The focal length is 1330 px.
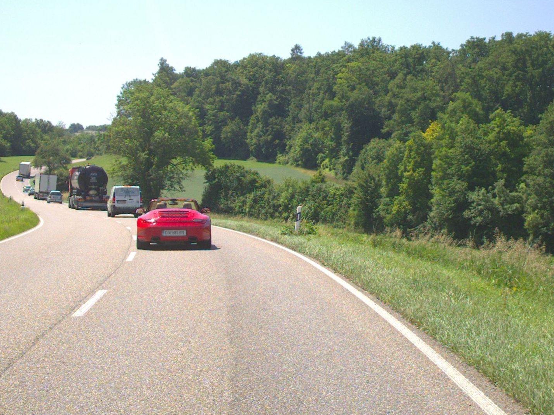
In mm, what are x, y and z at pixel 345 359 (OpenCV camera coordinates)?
(599, 1331, 11714)

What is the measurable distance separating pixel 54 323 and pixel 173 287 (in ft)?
17.8

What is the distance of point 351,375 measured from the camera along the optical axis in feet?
35.4

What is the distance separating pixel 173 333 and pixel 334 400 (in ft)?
14.8

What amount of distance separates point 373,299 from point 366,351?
5683mm

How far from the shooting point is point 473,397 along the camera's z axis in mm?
9690

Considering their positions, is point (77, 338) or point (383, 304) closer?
point (77, 338)

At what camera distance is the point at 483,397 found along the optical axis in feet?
31.8

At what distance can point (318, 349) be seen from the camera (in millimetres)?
12580

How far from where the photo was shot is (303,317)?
15491 millimetres

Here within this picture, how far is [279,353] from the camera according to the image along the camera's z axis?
40.0ft

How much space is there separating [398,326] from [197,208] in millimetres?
17827

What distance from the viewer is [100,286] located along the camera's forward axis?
2002 cm

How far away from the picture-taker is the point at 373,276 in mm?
21206

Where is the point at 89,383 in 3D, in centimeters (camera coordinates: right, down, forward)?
(-144, 135, 1023)

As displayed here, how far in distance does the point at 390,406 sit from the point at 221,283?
11.7m

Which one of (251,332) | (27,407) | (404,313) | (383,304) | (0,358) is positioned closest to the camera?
(27,407)

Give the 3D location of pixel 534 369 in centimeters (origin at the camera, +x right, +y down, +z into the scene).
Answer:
(195, 122, 1009)

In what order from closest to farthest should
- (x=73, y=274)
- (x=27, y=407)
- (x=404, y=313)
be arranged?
(x=27, y=407) → (x=404, y=313) → (x=73, y=274)

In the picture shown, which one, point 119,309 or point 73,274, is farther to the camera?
point 73,274

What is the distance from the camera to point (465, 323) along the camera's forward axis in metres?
13.8

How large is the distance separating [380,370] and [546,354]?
4.52 ft

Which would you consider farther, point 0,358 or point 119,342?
point 119,342
